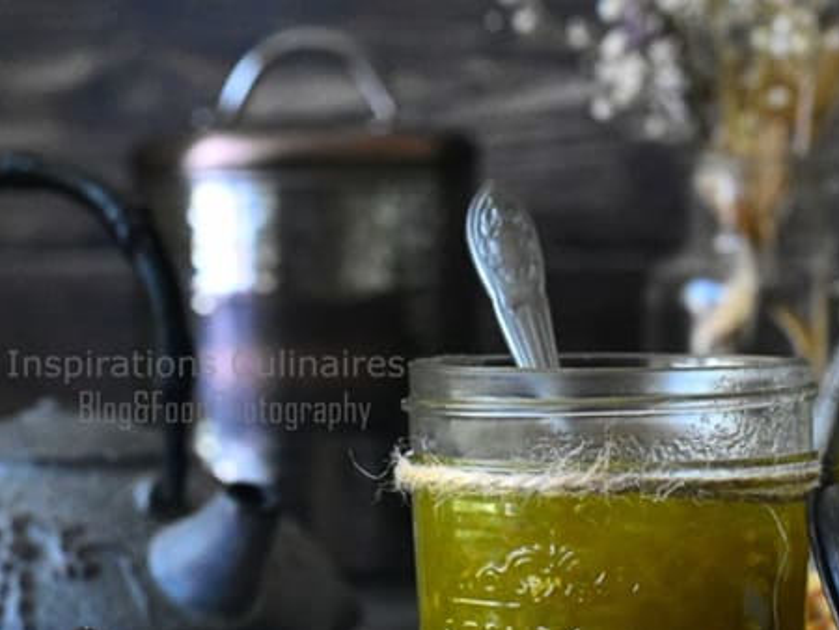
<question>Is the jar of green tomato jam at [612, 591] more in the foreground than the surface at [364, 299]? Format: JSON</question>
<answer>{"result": true}</answer>
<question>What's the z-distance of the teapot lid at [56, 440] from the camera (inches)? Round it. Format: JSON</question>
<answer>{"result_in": 31}</answer>
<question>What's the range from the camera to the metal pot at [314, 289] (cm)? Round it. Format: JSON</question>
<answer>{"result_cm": 98}</answer>
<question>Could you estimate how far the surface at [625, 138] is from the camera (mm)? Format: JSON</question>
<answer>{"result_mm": 1117}</answer>
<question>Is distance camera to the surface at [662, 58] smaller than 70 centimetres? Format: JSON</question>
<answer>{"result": false}</answer>
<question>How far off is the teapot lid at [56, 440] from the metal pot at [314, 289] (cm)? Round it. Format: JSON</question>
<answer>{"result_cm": 20}</answer>
